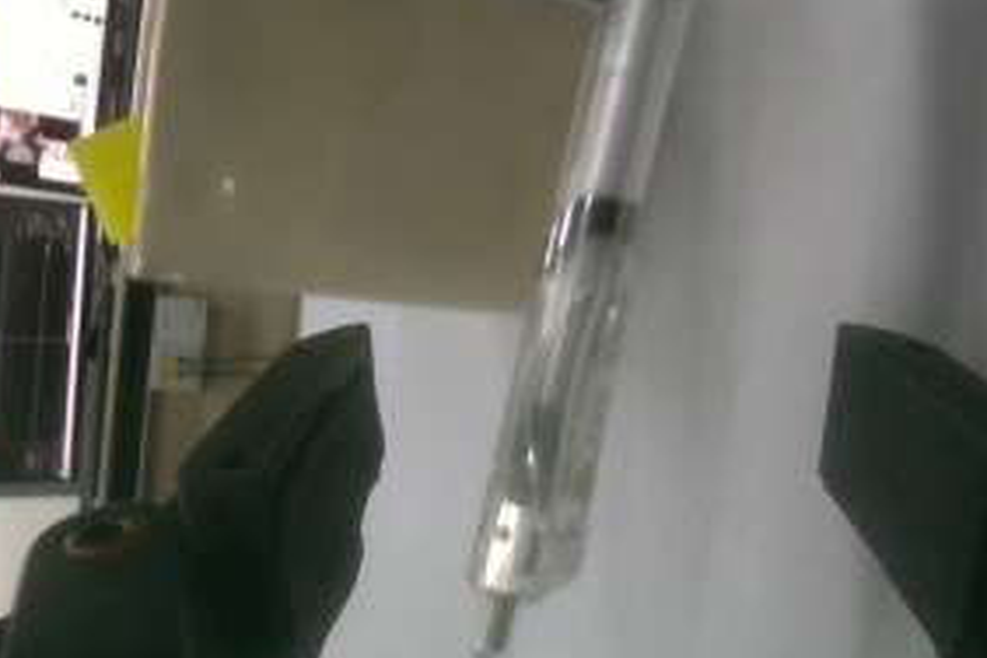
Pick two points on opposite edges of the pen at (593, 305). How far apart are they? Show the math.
Physical size ≈ 1.2 cm
Edge pixels: (539, 293), (624, 313)
Size in the image = √((624 − 539)² + (313 − 293)²) = 87 px
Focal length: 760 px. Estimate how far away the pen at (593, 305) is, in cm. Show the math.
Distance = focal length × physical size ÷ size in the image = 760 × 1.2 ÷ 87 = 10.5 cm
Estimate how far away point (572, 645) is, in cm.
20.0
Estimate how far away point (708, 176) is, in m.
0.169
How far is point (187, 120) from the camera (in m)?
0.139
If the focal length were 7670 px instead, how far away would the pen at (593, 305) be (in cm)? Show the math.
Distance = focal length × physical size ÷ size in the image = 7670 × 1.2 ÷ 87 = 105.8 cm
